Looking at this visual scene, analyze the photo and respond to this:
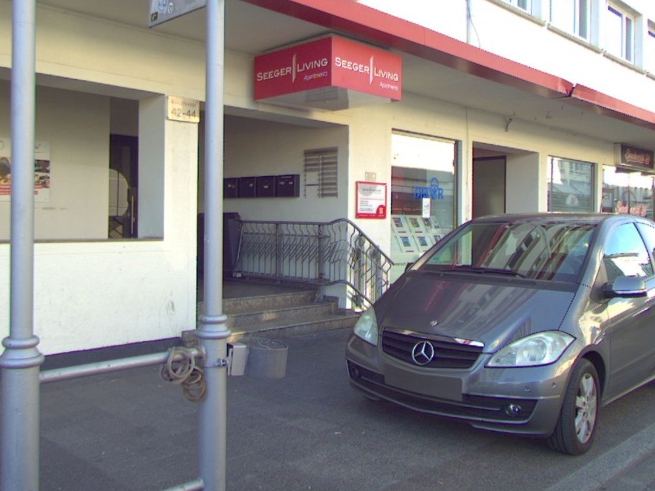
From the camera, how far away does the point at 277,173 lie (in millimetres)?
9952

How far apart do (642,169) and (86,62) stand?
15.7 metres

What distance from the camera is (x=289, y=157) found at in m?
9.85

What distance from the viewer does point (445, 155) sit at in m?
11.6

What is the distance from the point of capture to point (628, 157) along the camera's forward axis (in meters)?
16.6

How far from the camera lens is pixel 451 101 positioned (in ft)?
36.0

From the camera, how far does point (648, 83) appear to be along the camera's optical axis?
17989 mm

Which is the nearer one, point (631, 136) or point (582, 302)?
point (582, 302)

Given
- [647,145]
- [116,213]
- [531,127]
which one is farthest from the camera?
[647,145]

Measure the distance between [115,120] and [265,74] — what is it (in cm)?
390

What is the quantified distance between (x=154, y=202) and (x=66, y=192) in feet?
5.70

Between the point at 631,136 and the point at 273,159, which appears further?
the point at 631,136

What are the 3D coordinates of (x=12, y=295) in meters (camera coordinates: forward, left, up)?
(5.63, 2.83, -0.44)

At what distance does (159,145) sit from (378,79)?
8.18ft

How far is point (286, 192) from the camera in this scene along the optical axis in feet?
32.0

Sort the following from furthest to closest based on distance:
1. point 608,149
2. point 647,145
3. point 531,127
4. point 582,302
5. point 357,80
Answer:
point 647,145 > point 608,149 > point 531,127 > point 357,80 > point 582,302

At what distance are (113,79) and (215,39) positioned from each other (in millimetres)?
4003

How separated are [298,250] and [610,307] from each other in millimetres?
5456

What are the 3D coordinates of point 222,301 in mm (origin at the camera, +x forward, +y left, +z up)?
(8082, 1313, -670)

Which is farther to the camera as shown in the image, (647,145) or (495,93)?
(647,145)

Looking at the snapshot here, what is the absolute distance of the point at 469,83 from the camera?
9817 millimetres

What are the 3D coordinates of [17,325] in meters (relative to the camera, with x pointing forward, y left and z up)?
(5.65, 2.79, -0.70)

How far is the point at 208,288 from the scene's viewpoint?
29.5 feet
